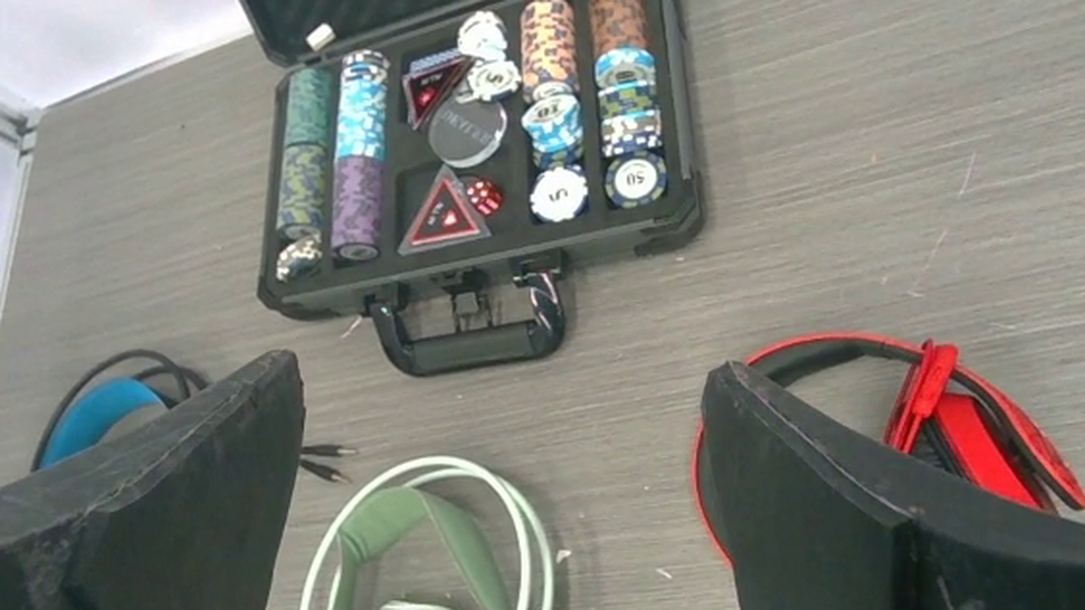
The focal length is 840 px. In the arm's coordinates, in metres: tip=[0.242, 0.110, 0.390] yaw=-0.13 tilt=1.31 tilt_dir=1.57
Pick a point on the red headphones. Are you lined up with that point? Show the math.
Red headphones: at (972, 432)
Spot straight below the gripper: (800, 556)
Gap right in the image ≈ 0.093 m
Gap up in the image ≈ 0.044 m
Image right, in the arm's axes = (cos(yaw), sin(yaw)) = (cos(-0.13), sin(-0.13)) = (0.992, -0.130)
Image up, in the arm's axes = (-sin(yaw), cos(yaw)) = (0.130, 0.992)
Move = gap right · image right + gap up · image up = 0.093 · (0.992, -0.130) + 0.044 · (0.130, 0.992) = (0.098, 0.032) m
Goal = tip + move = (0.242, 0.110) + (0.098, 0.032) = (0.340, 0.142) m
Distance to move = √(0.098² + 0.032²) = 0.103 m
Lined up (within 0.02 m)? 0.103 ≥ 0.02, so no
